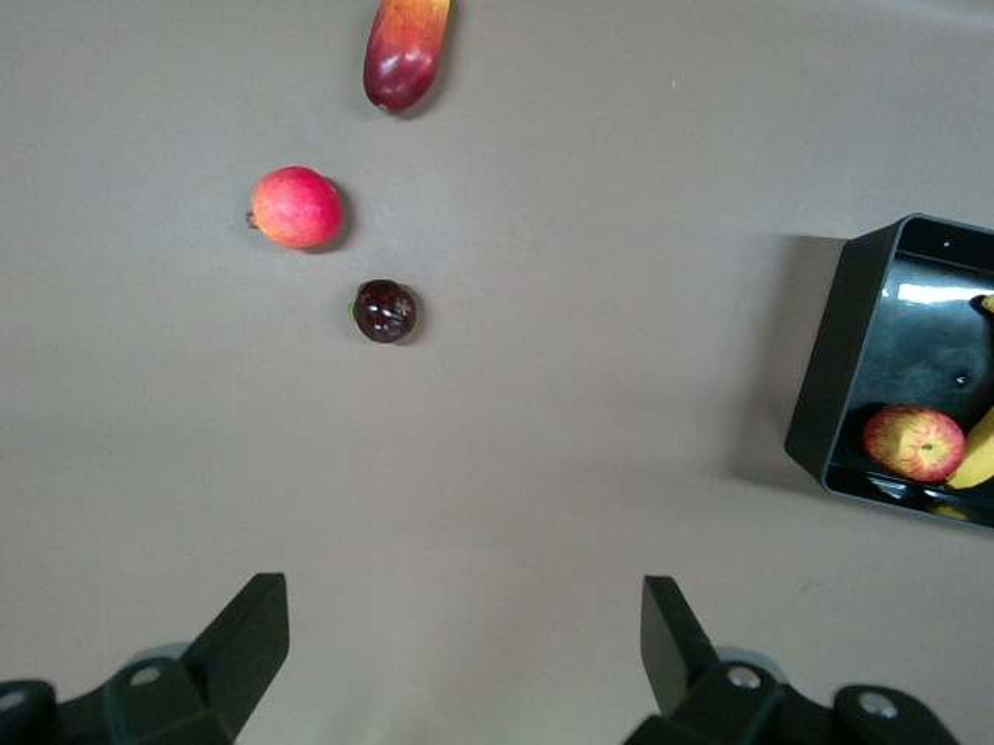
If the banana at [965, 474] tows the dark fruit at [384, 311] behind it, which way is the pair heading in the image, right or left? Right
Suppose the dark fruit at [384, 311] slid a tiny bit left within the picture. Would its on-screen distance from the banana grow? Yes
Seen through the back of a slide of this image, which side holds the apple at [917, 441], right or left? Left
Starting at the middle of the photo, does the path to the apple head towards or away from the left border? Away from
